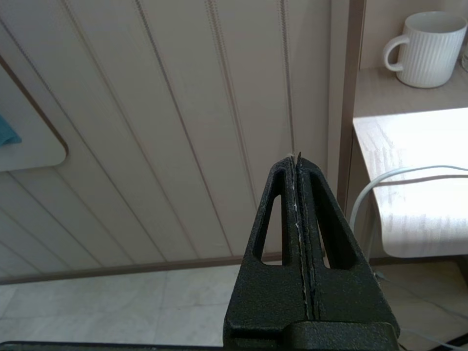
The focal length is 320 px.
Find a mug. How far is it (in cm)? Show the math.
Location: (436, 40)
Edges: (395, 38), (456, 58)
Size in the image = √((456 − 395)² + (58 − 38)²) = 64 px
Physical size ≈ 10.0 cm
Distance from the camera = focal length × physical size ÷ size in the image = 320 × 10.0 ÷ 64 = 50.0 cm
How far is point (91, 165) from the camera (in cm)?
77.7
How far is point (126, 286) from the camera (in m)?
1.10
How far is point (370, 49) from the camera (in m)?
0.57
